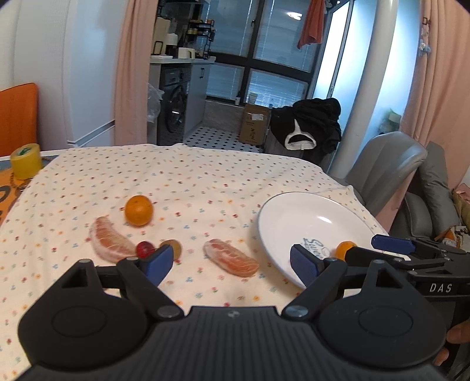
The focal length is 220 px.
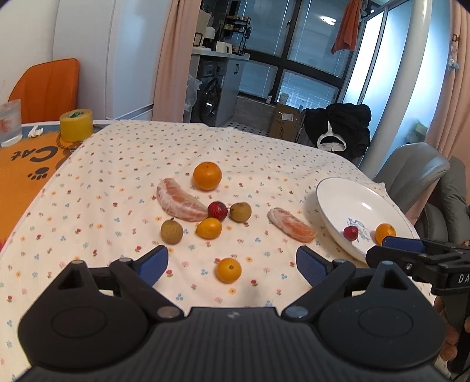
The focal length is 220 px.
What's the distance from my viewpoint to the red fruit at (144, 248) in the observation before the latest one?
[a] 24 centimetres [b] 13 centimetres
[a]
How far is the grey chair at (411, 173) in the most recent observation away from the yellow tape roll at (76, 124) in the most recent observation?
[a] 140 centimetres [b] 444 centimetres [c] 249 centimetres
[a]
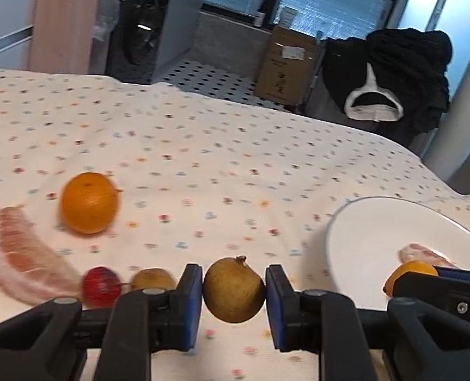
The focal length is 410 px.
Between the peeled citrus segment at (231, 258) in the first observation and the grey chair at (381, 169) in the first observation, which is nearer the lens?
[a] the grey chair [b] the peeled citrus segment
[b]
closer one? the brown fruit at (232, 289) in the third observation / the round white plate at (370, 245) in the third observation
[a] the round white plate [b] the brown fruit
[b]
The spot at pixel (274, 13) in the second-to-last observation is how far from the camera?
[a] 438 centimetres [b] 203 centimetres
[b]
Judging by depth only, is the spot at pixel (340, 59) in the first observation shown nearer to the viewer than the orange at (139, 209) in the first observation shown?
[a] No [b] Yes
[a]
